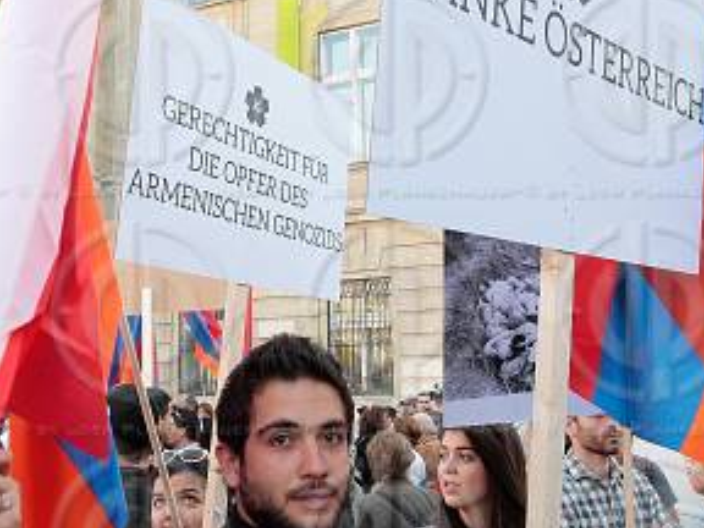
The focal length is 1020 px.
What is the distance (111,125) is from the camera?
671 inches

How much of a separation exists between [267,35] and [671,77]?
47.4 ft

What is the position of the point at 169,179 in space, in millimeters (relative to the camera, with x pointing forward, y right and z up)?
(3048, -554, 256)

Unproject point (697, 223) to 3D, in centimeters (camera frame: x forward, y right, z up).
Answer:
(236, 77, 9)

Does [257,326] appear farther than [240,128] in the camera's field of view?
Yes

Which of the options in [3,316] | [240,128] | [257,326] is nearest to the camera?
[3,316]

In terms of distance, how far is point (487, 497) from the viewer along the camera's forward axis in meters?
2.85

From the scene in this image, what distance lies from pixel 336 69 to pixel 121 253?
44.0ft

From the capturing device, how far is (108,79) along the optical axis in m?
17.4

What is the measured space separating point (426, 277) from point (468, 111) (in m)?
12.5

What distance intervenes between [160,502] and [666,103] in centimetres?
186

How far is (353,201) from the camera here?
50.3ft

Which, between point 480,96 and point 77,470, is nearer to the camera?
point 480,96

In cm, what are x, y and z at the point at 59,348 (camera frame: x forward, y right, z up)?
(204, -60, -17)

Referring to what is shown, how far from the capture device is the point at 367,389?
14584mm

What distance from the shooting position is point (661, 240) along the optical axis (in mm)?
2227

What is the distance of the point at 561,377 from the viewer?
6.13ft

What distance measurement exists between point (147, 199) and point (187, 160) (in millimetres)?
217

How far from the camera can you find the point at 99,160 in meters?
16.9

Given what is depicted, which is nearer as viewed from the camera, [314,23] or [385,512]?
[385,512]

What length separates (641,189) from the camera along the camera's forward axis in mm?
2187

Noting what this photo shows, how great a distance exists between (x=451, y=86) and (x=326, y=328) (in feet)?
43.1

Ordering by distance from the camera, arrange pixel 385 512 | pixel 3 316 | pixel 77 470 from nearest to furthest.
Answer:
pixel 3 316, pixel 77 470, pixel 385 512
